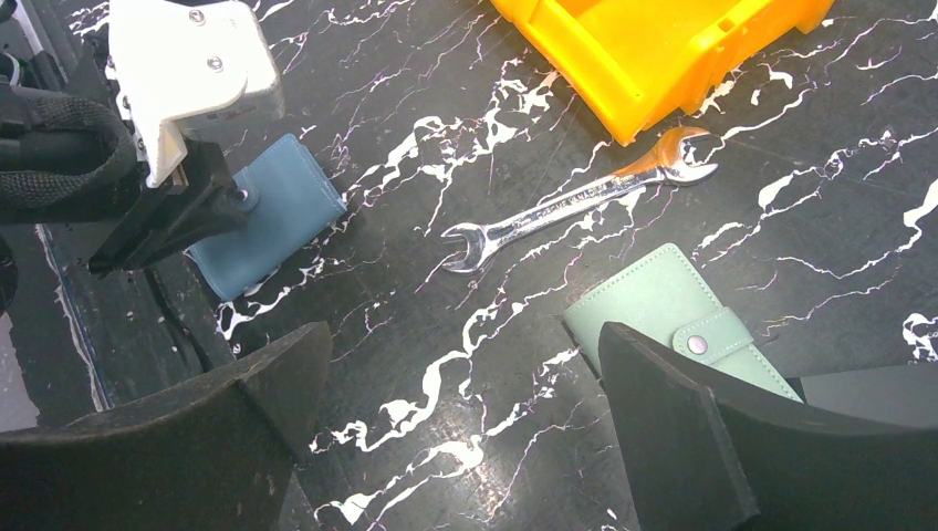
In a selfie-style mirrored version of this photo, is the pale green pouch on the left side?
yes
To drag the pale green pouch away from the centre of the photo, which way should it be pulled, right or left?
right
